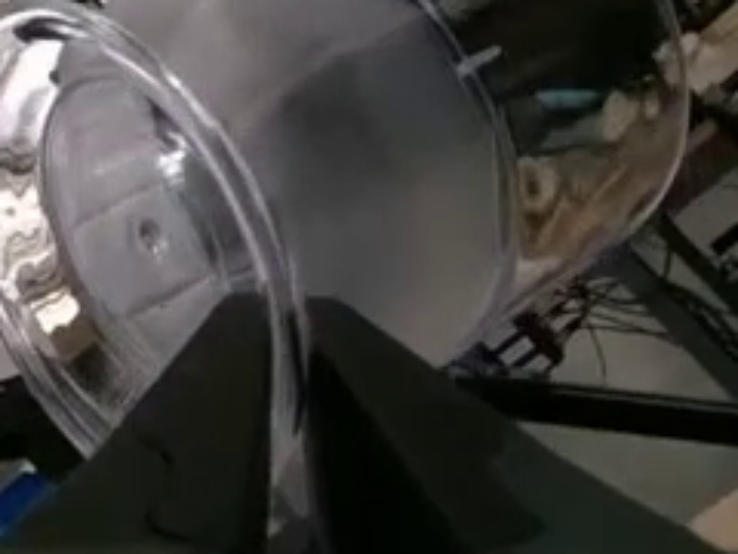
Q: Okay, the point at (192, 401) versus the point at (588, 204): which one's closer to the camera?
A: The point at (192, 401), by the look of it.
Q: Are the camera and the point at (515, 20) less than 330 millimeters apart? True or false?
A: true
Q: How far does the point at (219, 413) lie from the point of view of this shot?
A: Its depth is about 77 millimeters.
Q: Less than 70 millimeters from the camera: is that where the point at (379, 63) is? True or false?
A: false
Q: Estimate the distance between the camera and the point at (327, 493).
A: Somewhere near 98 millimeters.
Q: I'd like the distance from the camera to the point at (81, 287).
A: About 142 millimeters from the camera.
